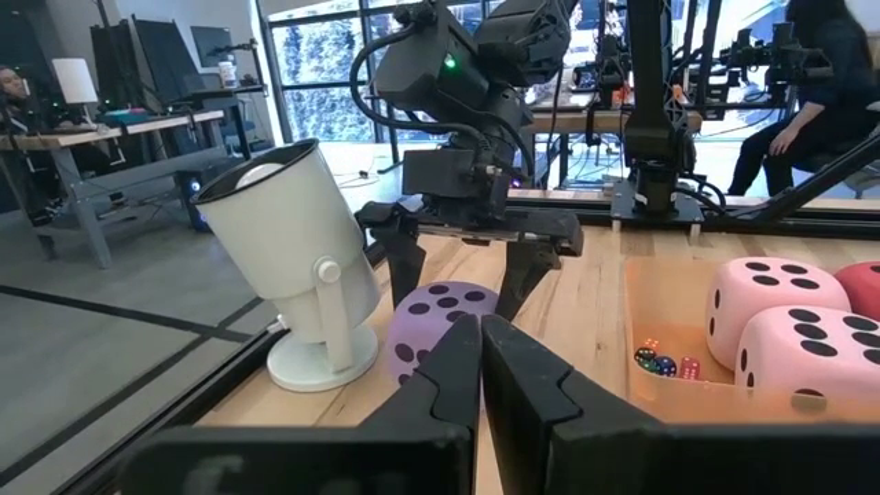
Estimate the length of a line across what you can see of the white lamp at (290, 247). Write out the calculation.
True size ≈ 21.1 cm
Opposite edges: (252, 160), (349, 381)
Apparent size = √((349 − 252)² + (381 − 160)²) = 241 px
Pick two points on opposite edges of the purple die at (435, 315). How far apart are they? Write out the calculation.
True size ≈ 8.6 cm
Opposite edges: (387, 353), (474, 285)
Apparent size = √((474 − 387)² + (353 − 285)²) = 110 px
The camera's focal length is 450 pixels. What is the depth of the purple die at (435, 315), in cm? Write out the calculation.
Distance from the camera = focal length × true size / apparent size = 450 × 8.6 / 110 = 35.2 cm
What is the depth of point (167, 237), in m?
3.386
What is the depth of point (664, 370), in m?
0.358
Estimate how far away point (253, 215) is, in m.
0.322
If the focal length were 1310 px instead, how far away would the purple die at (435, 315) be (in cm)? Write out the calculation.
Distance from the camera = focal length × true size / apparent size = 1310 × 8.6 / 110 = 102.4 cm
